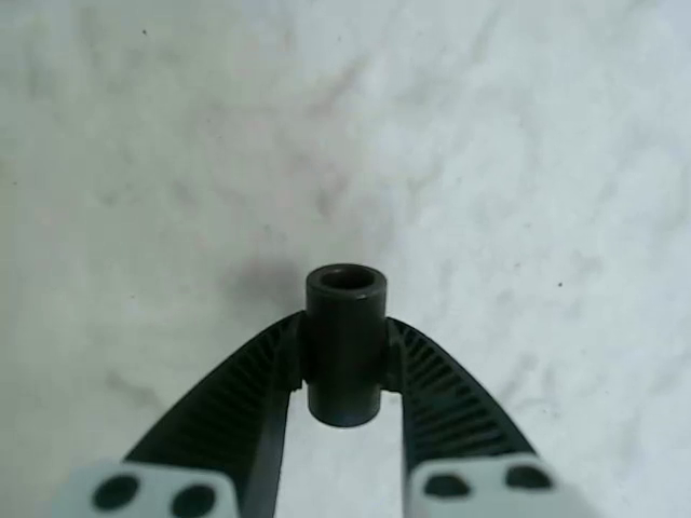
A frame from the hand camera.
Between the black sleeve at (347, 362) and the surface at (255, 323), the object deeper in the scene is the surface at (255, 323).
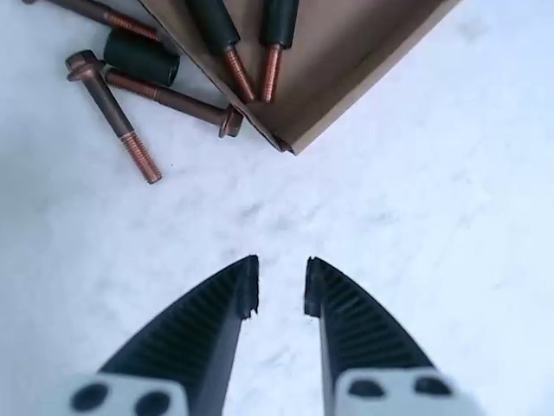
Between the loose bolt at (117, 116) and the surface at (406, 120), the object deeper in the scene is the surface at (406, 120).
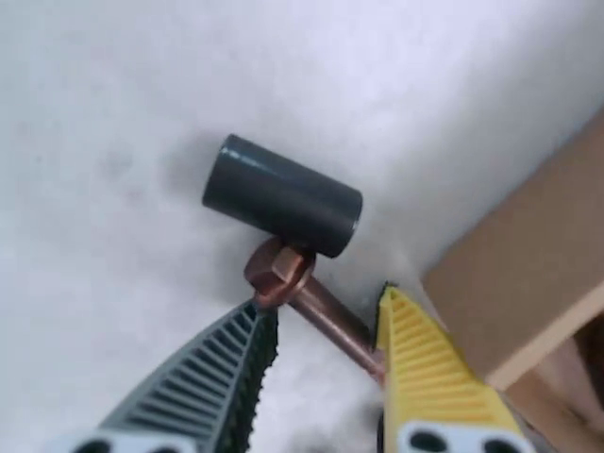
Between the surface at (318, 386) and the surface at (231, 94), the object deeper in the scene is the surface at (318, 386).
